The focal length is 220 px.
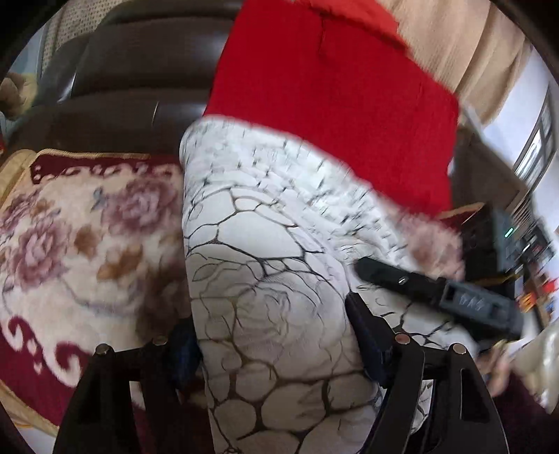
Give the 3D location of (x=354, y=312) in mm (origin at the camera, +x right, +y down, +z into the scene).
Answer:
(38, 36, 98)

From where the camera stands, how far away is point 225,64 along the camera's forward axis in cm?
35.4

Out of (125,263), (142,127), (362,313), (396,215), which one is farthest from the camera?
(396,215)

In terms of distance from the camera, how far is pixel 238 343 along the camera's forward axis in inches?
3.32

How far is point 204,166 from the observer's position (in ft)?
0.574

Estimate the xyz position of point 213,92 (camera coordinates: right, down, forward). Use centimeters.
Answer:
(-14.2, -32.1, 37.1)

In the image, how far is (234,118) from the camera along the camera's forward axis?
406 millimetres

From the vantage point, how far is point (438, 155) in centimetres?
58.7

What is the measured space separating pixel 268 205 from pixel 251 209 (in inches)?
0.55

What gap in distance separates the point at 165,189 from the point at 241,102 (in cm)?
26.1

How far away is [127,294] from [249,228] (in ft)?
0.548

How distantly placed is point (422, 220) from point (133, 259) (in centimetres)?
69.5

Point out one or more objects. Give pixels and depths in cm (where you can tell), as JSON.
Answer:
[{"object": "floral blanket", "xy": [81, 244]}, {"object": "white patterned garment", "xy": [265, 308], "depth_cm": 9.5}]

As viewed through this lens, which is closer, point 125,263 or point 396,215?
point 125,263

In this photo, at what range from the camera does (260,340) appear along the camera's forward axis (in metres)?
0.085

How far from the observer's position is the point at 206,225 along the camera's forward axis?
12.7 cm

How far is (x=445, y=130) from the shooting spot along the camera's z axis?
0.555m
